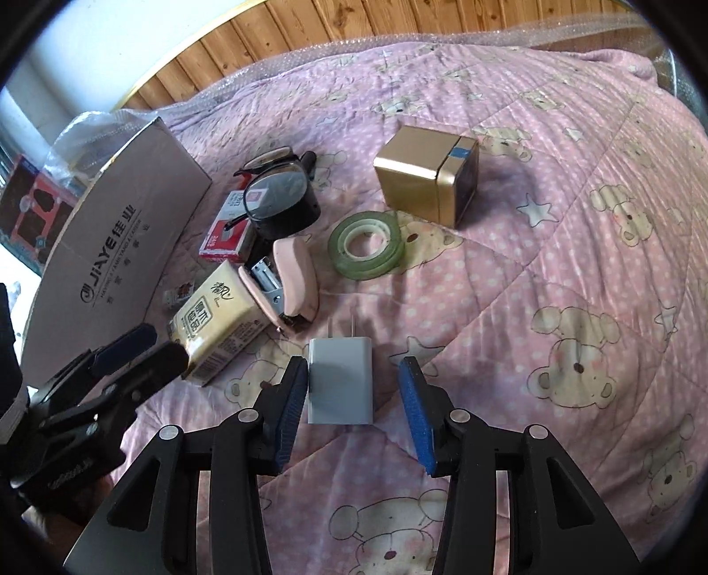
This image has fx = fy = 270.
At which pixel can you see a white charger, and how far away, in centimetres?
(341, 382), 12.4cm
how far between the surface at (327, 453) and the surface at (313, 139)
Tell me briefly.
About 29.2cm.
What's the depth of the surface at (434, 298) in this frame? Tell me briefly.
About 14.5cm from the camera.
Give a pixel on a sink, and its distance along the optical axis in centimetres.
I can't spot any sink.
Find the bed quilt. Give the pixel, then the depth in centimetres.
(553, 265), 12.8cm
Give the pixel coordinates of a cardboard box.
(119, 247)
